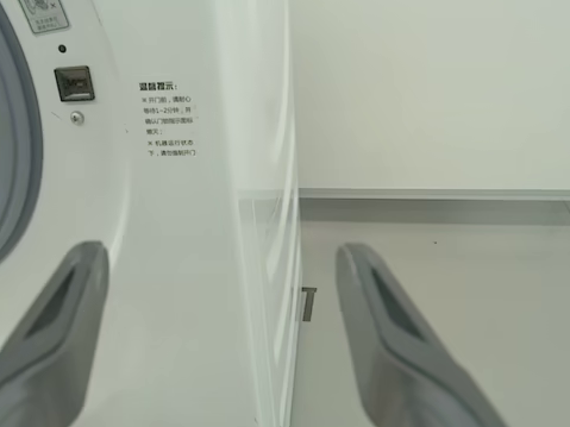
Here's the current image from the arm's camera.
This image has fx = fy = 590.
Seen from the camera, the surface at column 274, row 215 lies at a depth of 481 mm.
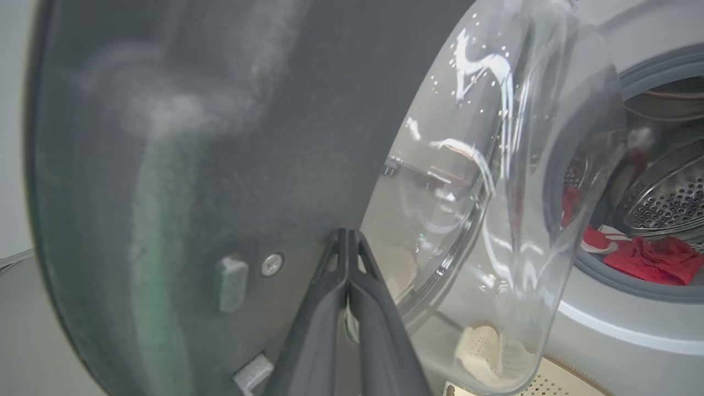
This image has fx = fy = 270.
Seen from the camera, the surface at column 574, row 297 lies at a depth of 411 mm.
